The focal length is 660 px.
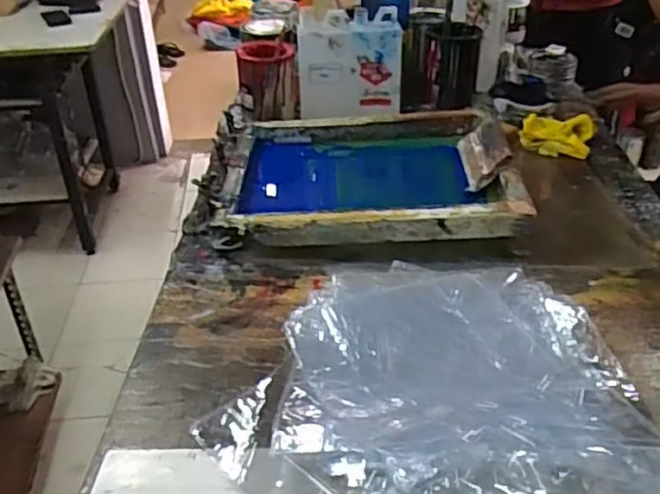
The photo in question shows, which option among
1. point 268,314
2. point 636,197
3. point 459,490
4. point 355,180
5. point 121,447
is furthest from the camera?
point 355,180

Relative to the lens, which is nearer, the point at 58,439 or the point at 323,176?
the point at 323,176

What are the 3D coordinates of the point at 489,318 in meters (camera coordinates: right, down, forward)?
(0.185, 0.083, 0.766)

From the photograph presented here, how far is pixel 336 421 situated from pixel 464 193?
1.817 feet

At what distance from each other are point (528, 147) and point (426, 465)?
859mm

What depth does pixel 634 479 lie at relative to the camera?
572 mm

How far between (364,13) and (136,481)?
37.04 inches

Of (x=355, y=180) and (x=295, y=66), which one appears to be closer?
(x=355, y=180)

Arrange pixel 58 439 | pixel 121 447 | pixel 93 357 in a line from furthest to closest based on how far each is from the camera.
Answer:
1. pixel 93 357
2. pixel 58 439
3. pixel 121 447

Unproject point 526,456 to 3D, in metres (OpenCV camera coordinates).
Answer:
(0.162, 0.172, 0.542)

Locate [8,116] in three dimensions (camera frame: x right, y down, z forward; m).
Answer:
(-1.276, -0.519, 2.613)

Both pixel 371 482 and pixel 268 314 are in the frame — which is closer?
pixel 371 482

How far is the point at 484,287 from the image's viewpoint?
817 millimetres

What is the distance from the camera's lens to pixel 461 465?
541 millimetres

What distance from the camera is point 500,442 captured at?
1.813 feet

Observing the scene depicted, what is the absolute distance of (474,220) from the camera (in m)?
0.935

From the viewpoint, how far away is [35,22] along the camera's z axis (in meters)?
2.577

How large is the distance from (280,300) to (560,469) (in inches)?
17.13

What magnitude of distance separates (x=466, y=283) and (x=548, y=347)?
0.137 meters

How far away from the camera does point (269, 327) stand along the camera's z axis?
2.700 feet

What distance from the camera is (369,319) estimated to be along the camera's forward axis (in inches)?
30.16

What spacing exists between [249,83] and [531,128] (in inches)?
22.05

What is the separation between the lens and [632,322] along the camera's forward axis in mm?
813
